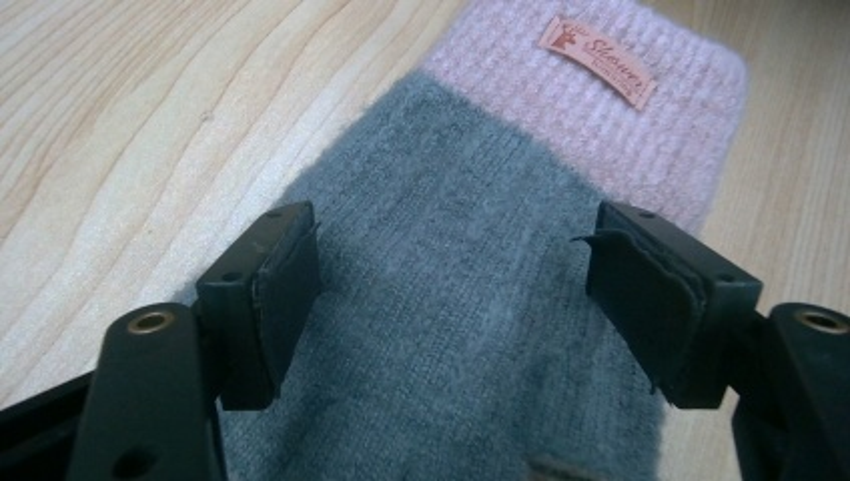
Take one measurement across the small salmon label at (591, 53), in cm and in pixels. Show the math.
True span ≈ 3.1 cm
Endpoints: (549, 26), (650, 91)
Span in pixels = sqrt((650 - 549)^2 + (91 - 26)^2) = 120 px
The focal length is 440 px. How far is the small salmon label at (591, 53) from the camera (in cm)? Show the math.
Depth = focal length * true span / span in pixels = 440 * 3.1 / 120 = 11.4 cm
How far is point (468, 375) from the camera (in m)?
0.090
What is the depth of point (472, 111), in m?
0.112
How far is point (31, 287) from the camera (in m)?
0.111
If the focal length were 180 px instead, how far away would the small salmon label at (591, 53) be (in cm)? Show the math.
Depth = focal length * true span / span in pixels = 180 * 3.1 / 120 = 4.7 cm
